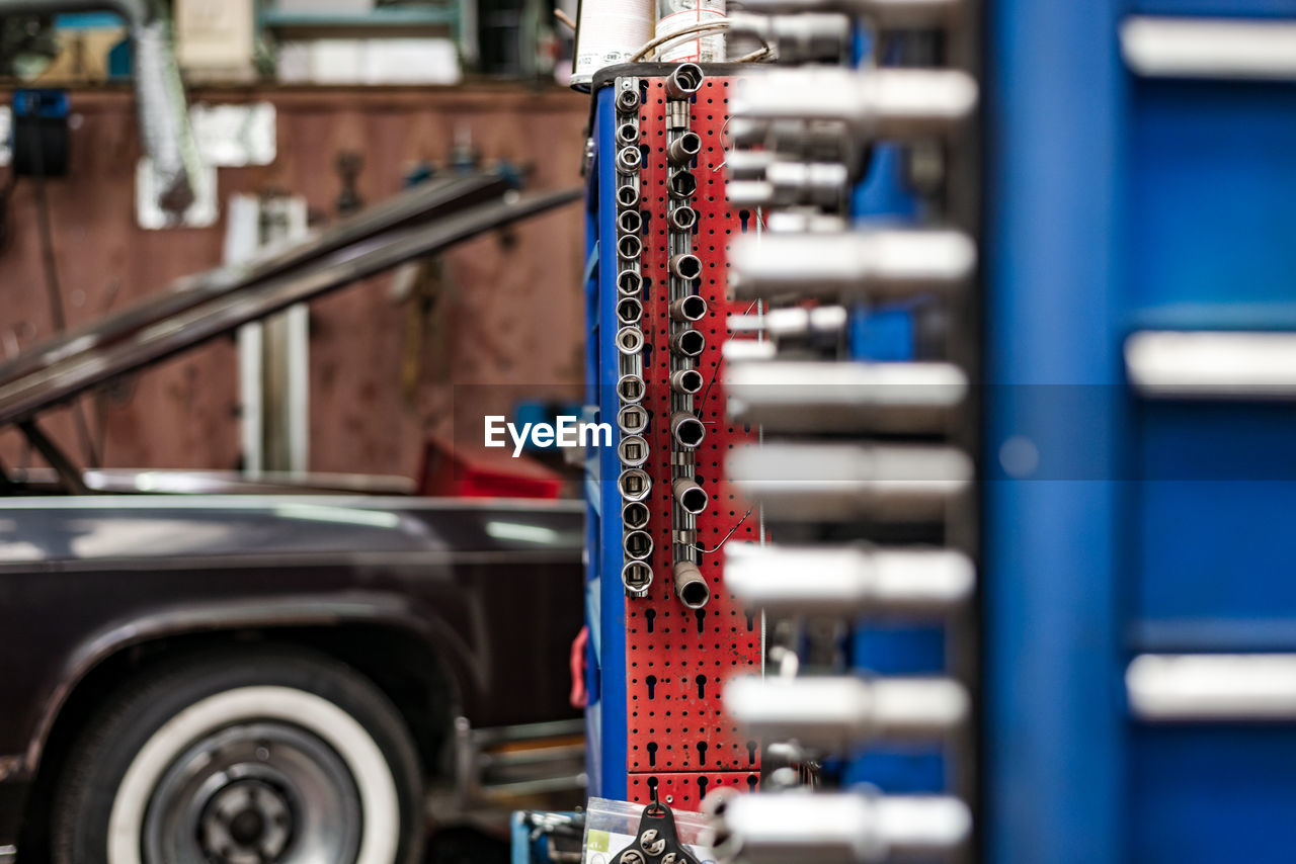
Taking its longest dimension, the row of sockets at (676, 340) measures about 1.8 ft.
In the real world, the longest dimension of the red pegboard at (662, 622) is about 2.5 ft.
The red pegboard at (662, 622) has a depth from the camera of 5.3 ft.
